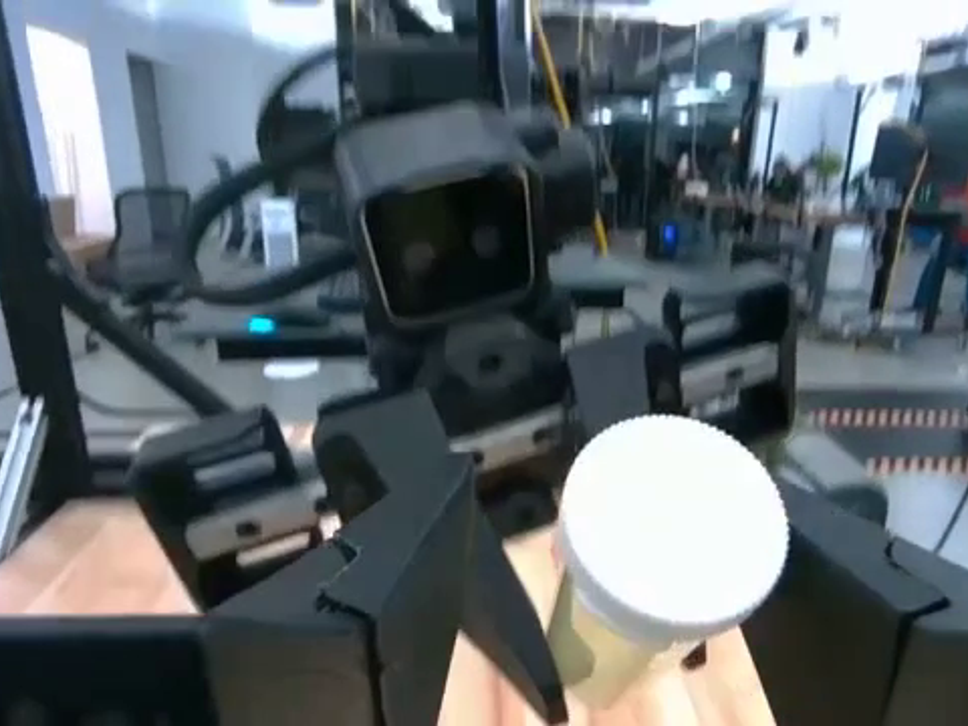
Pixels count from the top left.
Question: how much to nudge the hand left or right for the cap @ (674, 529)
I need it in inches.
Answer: right by 0.2

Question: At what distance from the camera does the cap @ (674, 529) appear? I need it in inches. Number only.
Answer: 3.0

